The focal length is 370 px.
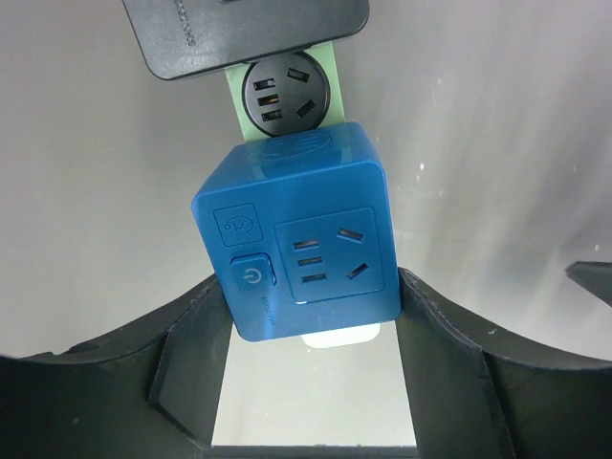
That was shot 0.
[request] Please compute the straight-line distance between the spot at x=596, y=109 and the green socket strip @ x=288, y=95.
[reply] Somewhere around 189 mm.
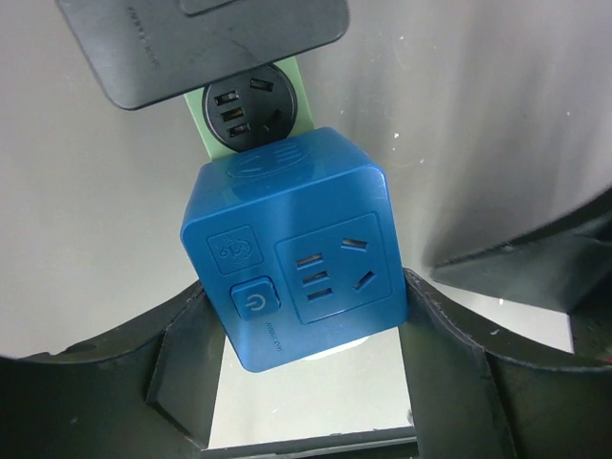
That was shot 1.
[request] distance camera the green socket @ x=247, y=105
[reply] The depth is 142 mm.
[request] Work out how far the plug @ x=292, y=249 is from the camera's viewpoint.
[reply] Depth: 111 mm.
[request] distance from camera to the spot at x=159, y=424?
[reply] Its depth is about 79 mm.
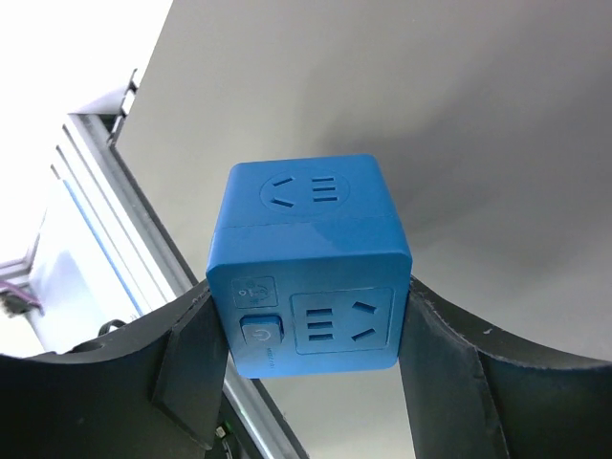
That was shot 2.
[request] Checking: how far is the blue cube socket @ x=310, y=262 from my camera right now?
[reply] Depth: 104 mm.
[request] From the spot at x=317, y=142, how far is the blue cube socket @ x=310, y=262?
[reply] Somewhere around 106 mm.
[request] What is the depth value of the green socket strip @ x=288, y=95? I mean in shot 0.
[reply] It's roughly 150 mm from the lens.
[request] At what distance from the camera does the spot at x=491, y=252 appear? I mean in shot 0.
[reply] Roughly 244 mm from the viewpoint.
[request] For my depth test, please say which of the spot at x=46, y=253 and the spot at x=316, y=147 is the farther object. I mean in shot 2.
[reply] The more distant is the spot at x=46, y=253.
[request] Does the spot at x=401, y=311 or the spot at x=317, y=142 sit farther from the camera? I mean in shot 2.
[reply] Probably the spot at x=317, y=142.
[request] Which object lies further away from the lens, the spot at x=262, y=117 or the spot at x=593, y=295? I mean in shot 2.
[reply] The more distant is the spot at x=262, y=117.
